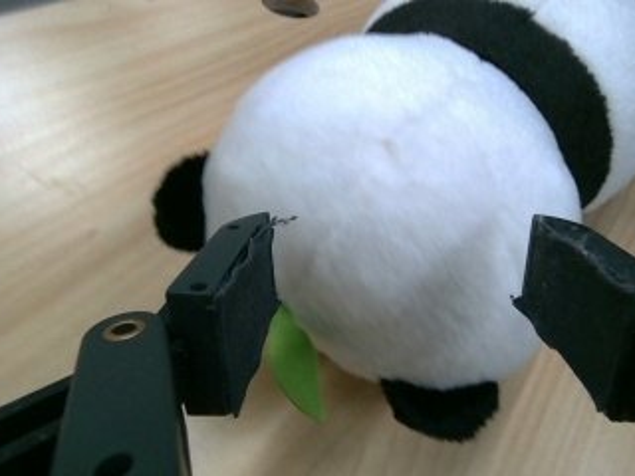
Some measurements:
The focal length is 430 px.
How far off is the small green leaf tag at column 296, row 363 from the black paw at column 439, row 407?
Somewhere around 2.1 in.
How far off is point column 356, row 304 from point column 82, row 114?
Somewhere around 8.2 in.
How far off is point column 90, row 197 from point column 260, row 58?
Somewhere around 6.3 in.
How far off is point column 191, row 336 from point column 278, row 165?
Somewhere around 3.0 in.
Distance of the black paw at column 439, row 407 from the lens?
5.6 in.
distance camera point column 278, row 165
5.5 in, roughly.
